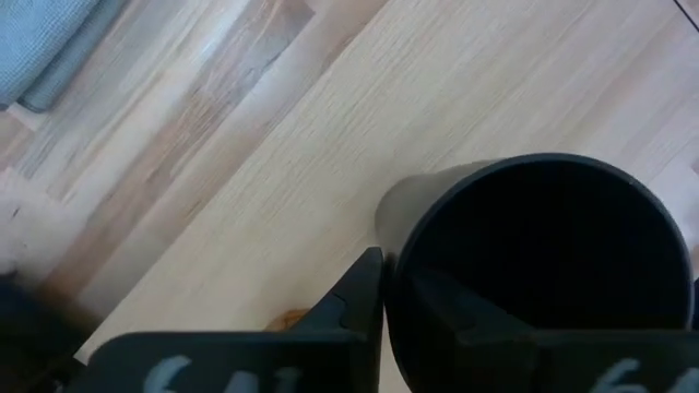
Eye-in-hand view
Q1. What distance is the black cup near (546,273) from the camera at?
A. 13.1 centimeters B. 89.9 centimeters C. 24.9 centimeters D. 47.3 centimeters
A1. A

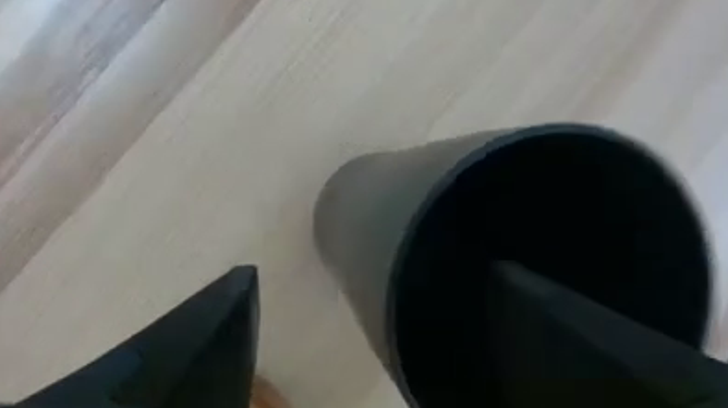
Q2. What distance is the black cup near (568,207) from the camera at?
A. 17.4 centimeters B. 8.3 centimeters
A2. A

